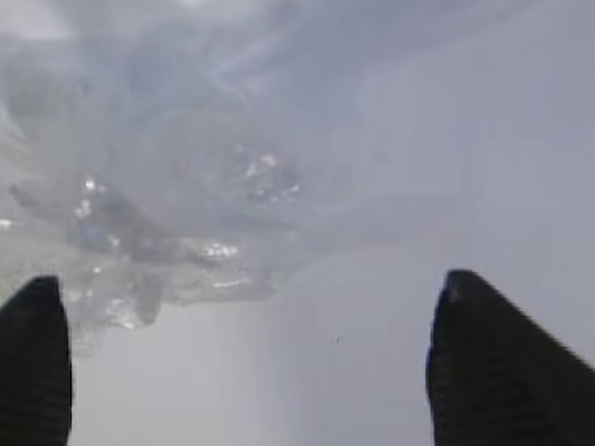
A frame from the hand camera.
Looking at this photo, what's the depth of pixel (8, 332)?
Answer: 0.097 metres.
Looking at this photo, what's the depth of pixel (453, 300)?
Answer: 0.110 metres.
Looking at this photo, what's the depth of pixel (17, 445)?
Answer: 0.096 metres.
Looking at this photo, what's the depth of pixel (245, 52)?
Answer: 0.161 metres.
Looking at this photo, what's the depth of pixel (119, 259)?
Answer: 0.193 metres.
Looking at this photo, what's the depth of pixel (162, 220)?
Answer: 0.186 metres.
